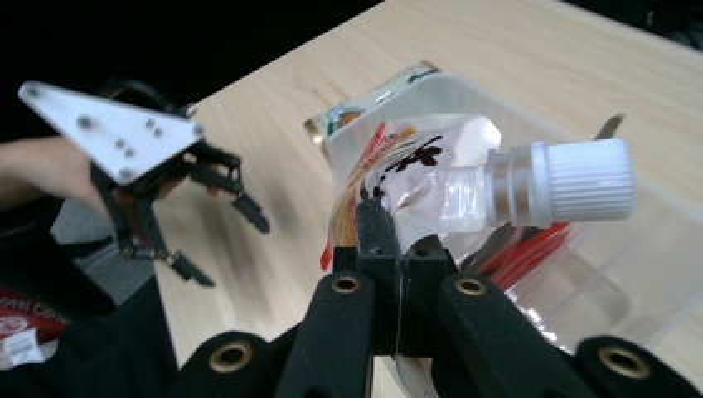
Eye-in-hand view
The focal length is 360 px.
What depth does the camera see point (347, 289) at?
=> about 70 mm
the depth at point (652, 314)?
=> about 246 mm
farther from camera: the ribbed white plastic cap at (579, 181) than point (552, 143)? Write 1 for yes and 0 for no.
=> 0
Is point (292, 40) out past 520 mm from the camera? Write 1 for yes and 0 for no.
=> 1
